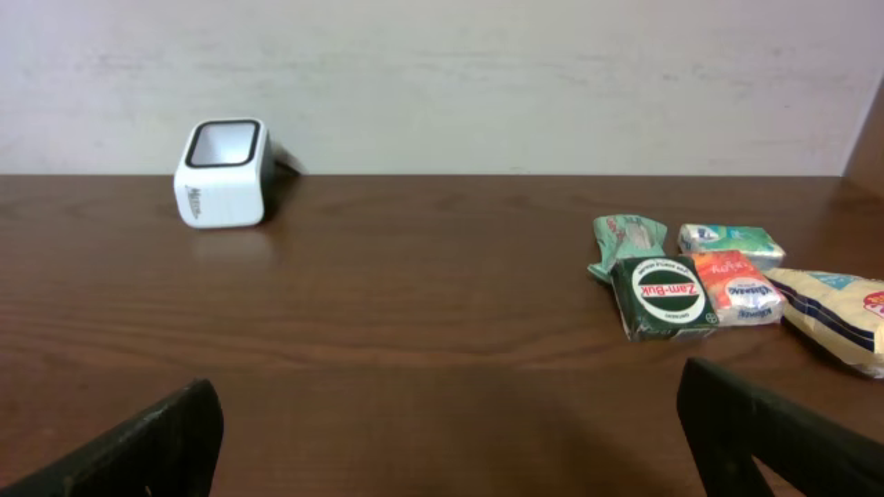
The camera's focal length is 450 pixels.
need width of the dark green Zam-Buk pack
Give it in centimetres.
That'd be about 6.5 centimetres.
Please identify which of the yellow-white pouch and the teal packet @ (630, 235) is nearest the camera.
The yellow-white pouch, I think.
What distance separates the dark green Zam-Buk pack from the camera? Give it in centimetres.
Around 33.6 centimetres.
